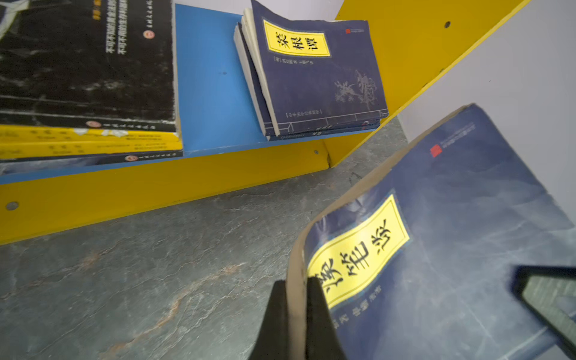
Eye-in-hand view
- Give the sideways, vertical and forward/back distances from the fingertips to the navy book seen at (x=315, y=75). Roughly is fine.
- Right: 32 millimetres, then up: 80 millimetres, then forward: 209 millimetres
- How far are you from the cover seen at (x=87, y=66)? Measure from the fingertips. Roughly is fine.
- 166 millimetres
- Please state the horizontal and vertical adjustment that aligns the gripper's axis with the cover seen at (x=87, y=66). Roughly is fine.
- Left: 119 millimetres, then up: 89 millimetres
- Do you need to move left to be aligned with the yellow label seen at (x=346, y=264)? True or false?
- False
